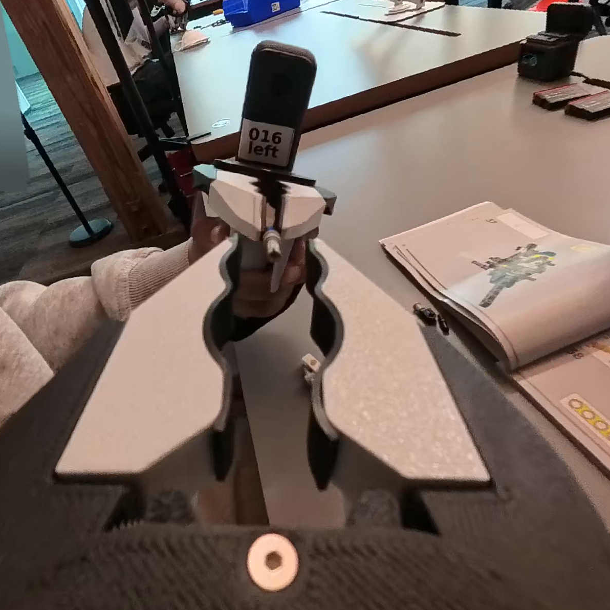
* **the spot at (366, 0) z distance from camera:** 1.440 metres
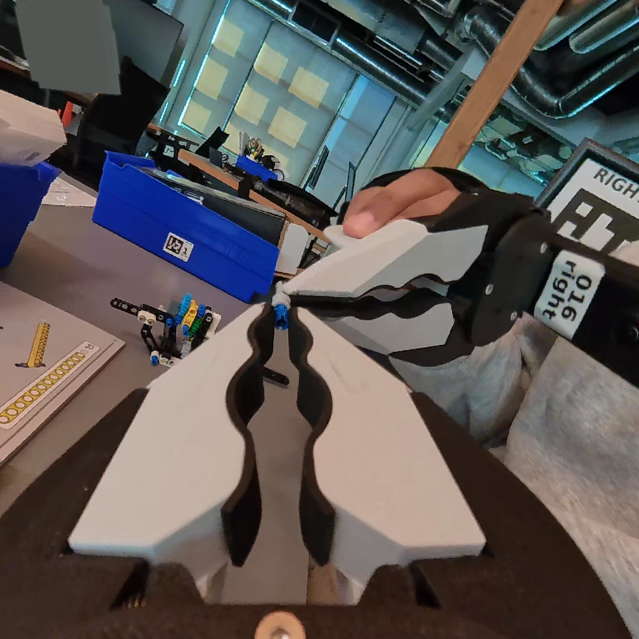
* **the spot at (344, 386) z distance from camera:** 0.096 metres
